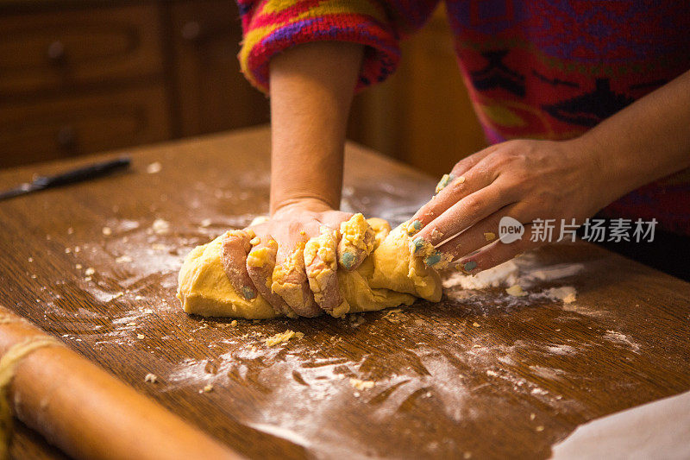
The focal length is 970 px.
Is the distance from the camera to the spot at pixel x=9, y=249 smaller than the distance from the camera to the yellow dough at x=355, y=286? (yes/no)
no

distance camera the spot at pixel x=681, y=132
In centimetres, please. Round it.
Somewhere near 90 centimetres.

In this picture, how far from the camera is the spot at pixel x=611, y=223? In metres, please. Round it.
About 1.06 metres.

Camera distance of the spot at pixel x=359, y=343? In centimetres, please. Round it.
About 87 centimetres from the camera.

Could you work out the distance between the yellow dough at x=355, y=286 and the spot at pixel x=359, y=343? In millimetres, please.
Around 61 millimetres, point to point.

